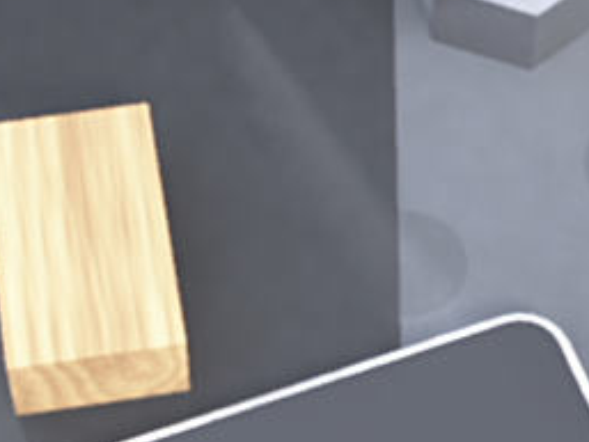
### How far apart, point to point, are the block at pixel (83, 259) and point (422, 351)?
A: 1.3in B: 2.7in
B

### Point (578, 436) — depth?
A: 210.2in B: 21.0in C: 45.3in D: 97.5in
B

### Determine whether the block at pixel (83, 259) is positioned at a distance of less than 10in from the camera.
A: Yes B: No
B

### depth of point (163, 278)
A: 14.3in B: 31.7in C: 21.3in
C

